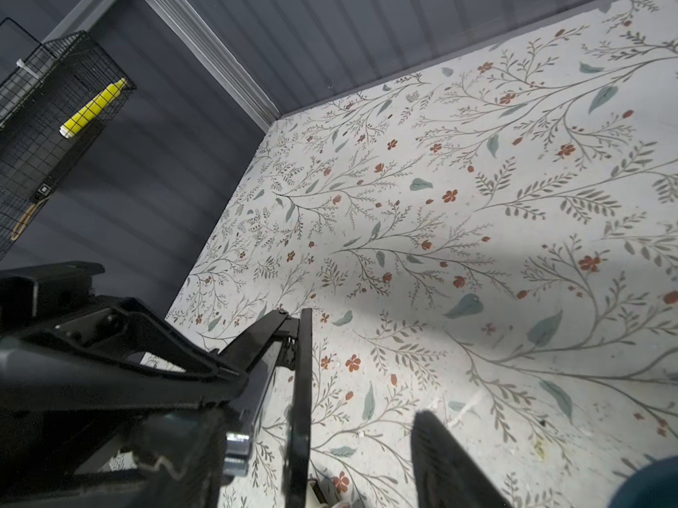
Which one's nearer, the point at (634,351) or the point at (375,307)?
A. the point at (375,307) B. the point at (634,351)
B
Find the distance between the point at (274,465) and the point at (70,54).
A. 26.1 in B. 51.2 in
A
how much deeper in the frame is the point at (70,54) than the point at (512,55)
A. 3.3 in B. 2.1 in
A
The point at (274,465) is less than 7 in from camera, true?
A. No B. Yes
A
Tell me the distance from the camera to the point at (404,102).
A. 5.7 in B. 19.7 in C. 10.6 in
B
